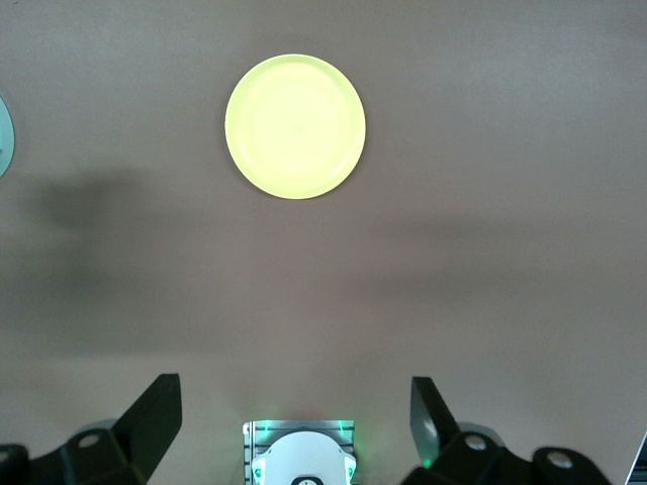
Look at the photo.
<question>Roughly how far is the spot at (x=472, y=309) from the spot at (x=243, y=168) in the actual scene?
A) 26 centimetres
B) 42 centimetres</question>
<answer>B)</answer>
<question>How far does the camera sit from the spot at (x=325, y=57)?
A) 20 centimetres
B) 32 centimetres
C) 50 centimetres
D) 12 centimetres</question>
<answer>C)</answer>
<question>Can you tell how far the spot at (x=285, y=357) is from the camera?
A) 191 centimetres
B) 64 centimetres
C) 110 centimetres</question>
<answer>B)</answer>
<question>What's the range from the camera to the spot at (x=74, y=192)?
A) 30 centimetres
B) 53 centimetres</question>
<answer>B)</answer>
